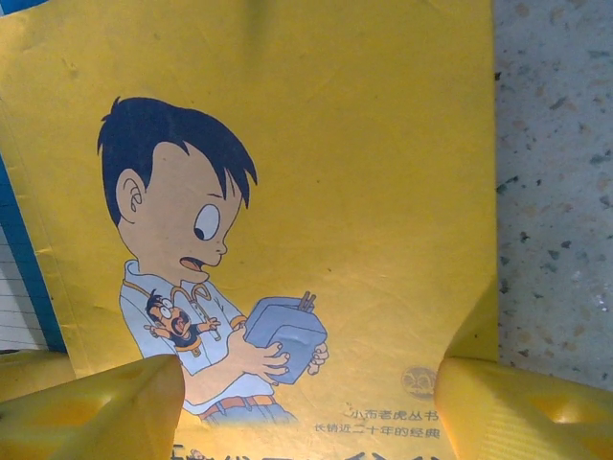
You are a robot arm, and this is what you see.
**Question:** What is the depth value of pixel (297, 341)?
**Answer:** 0.104 m, roughly.

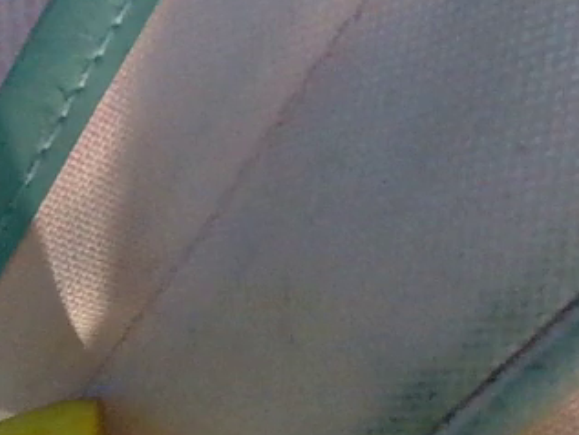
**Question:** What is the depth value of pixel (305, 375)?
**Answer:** 0.074 m, roughly.

